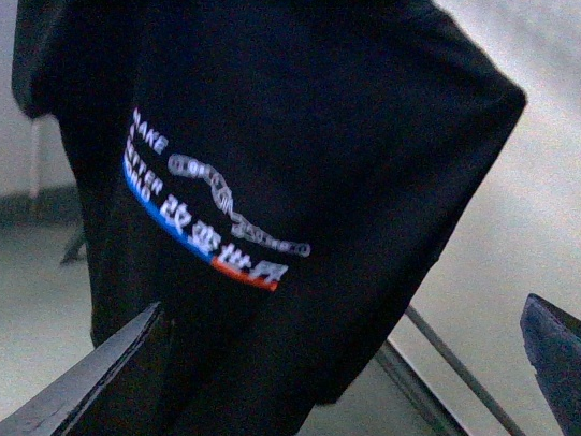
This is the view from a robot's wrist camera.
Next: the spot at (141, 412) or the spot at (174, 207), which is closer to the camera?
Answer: The spot at (141, 412)
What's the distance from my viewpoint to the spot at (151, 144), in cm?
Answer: ~40.6 centimeters
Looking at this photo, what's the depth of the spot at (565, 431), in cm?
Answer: ~8.6 centimeters
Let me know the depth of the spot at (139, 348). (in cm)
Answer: ~8.5 centimeters
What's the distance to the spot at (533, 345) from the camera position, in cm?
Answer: ~9.6 centimeters
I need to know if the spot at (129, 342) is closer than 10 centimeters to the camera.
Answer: Yes
